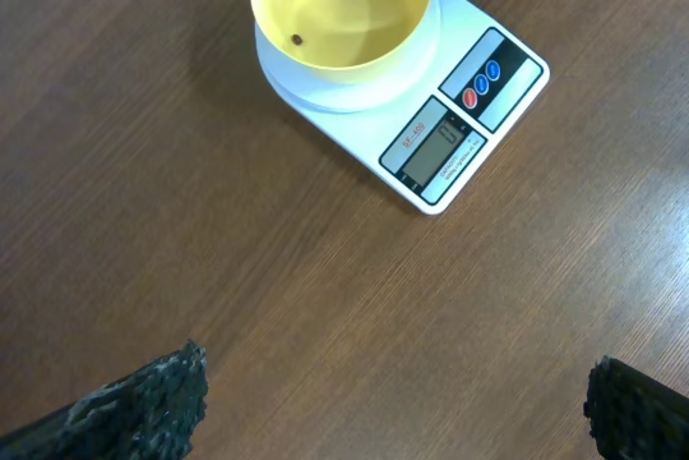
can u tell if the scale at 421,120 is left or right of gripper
right
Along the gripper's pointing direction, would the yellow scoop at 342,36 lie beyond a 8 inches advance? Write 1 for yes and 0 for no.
1
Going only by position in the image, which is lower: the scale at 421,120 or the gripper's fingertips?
the gripper's fingertips
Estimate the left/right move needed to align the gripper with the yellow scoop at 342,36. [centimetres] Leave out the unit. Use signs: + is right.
-4.5
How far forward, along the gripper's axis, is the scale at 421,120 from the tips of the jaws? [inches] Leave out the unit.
9.9
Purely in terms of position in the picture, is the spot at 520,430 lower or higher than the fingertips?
lower
